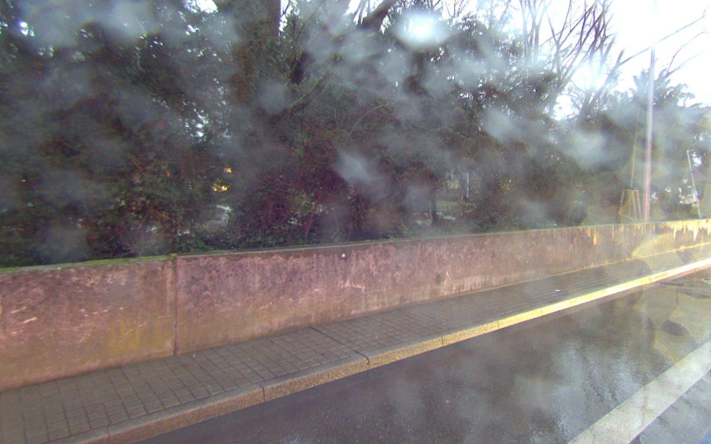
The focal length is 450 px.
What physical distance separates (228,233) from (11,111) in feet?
13.5

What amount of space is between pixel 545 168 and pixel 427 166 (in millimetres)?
4533

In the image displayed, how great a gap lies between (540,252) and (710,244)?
9.98 m

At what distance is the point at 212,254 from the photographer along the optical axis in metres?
6.16

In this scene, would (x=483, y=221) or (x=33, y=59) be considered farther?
(x=483, y=221)

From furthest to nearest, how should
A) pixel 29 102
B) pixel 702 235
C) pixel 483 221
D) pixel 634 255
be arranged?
pixel 702 235 > pixel 634 255 > pixel 483 221 > pixel 29 102

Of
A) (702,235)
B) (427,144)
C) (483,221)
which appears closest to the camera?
(427,144)

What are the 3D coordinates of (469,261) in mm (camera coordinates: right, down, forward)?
(1649, 549, 6400)

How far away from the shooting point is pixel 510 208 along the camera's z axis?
9.56 m

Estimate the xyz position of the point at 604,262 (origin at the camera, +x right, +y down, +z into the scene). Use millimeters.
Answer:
(5265, 814, 9257)

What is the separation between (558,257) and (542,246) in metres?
0.60

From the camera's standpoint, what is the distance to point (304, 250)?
651cm

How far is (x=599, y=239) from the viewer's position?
899 cm

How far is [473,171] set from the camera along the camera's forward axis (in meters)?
9.53

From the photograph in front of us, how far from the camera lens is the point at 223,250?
6.93m

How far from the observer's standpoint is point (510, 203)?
937 centimetres

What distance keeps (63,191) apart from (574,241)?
8114mm

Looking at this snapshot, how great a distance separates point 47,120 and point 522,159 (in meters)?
8.28

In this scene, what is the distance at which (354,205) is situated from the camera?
6631 mm

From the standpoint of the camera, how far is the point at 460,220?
9780 mm

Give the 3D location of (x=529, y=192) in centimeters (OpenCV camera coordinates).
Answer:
(384, -62, 965)

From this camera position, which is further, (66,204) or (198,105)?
(198,105)

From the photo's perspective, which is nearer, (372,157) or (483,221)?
(372,157)
